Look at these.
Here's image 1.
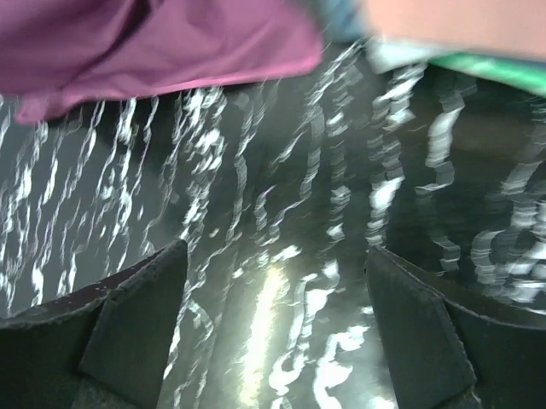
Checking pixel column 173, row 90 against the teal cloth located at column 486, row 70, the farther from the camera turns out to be pixel column 173, row 90.
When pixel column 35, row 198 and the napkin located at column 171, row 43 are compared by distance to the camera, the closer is the napkin located at column 171, row 43.
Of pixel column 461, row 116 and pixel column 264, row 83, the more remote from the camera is pixel column 264, row 83.
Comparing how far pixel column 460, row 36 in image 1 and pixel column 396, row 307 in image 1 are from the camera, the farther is pixel column 460, row 36 in image 1.
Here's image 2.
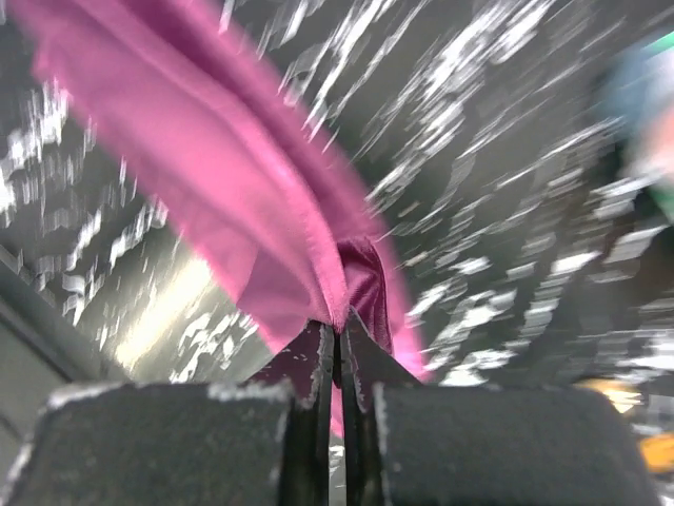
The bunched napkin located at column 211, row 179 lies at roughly 39.5 centimeters from the camera.
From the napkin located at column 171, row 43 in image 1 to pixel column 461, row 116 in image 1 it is 30.0 centimeters.
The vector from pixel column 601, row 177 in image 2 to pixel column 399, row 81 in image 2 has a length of 23.3 centimeters.
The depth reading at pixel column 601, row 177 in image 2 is 42.5 centimeters.
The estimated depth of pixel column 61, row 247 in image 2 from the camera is 39.6 centimeters.
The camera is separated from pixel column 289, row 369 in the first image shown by 28.9 centimeters.
